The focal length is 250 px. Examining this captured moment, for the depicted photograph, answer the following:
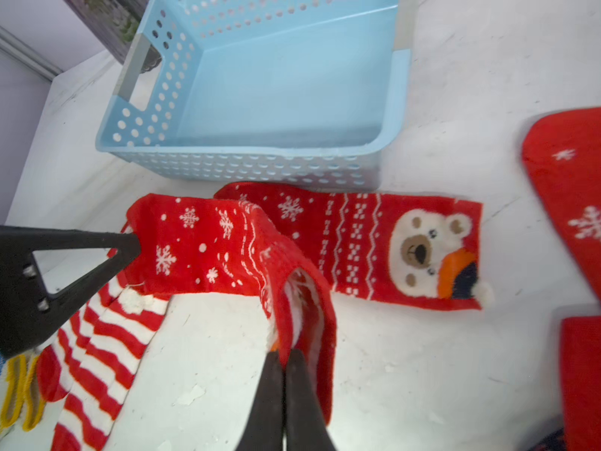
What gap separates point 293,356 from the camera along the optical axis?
0.089 metres

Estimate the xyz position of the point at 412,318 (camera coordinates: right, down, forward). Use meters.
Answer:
(0.082, 0.064, 0.197)

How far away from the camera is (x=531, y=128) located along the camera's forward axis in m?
0.194

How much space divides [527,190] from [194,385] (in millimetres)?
313

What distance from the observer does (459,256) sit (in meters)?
0.184

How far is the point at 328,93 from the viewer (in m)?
0.270

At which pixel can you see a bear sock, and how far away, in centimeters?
(355, 238), 21.7 centimeters

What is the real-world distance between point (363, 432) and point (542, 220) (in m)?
0.186

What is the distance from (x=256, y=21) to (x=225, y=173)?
0.193 m

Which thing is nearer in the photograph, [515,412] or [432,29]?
[515,412]

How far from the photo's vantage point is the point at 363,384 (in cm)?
19.4

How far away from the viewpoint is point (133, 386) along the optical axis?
25.9 centimetres

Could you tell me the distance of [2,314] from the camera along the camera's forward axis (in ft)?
0.441

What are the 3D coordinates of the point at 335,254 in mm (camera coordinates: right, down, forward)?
(29, 23, 218)

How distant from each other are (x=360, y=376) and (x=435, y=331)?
2.47 inches

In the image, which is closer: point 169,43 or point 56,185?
point 169,43

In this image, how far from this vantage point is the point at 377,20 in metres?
0.271

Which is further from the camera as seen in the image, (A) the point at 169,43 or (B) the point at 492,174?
(A) the point at 169,43
